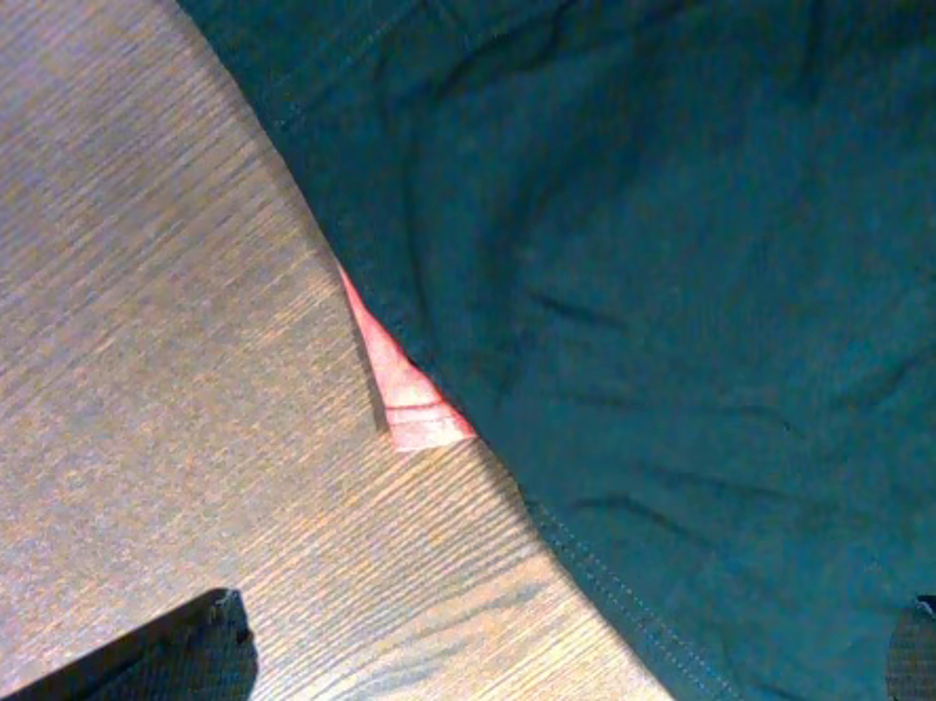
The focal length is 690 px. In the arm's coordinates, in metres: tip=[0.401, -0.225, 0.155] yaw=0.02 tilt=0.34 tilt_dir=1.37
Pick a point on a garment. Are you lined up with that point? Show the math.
Garment: at (799, 254)
Where the gripper would land: (540, 436)
Offset right in the image ≈ 0.087 m
Offset up in the image ≈ 0.063 m
Image right, in the arm's axes = (cos(yaw), sin(yaw)) = (cos(0.02), sin(0.02)) = (1.000, 0.020)
Image up, in the arm's axes = (-sin(yaw), cos(yaw)) = (-0.020, 1.000)
Move = offset right * image right + offset up * image up = 0.087 * (1.000, 0.020) + 0.063 * (-0.020, 1.000) = (0.086, 0.065) m
New position = tip + move = (0.401, -0.225) + (0.086, 0.065) = (0.487, -0.160) m
Length of the move = sqrt(0.086^2 + 0.065^2) = 0.108 m
Lined up (within 0.02 m)? 0.108 >= 0.02, so no
